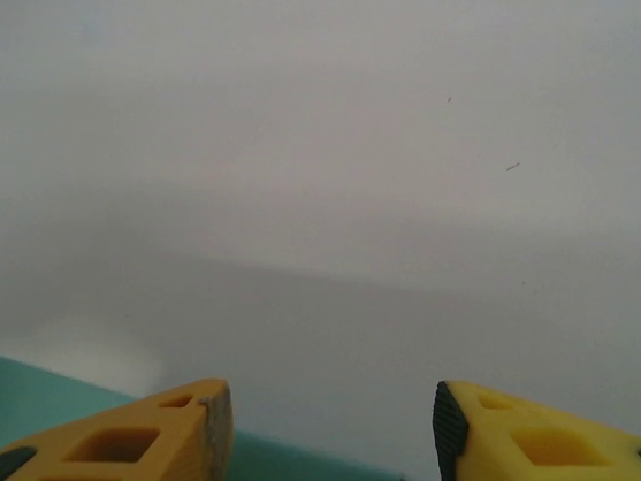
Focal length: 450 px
Pixel (36, 314) is at a depth of twenty-eight centimetres.
Looking through the camera, pixel (82, 134) is about thirty-five centimetres away.
The camera sees pixel (269, 313) at a depth of twenty-three centimetres.
Along the camera's viewing axis, pixel (320, 330) is twenty-two centimetres out.
The distance from the camera to pixel (143, 368) is twenty-four centimetres.
In this photo, of pixel (485, 438) and pixel (30, 136), the one closer to the camera is pixel (485, 438).
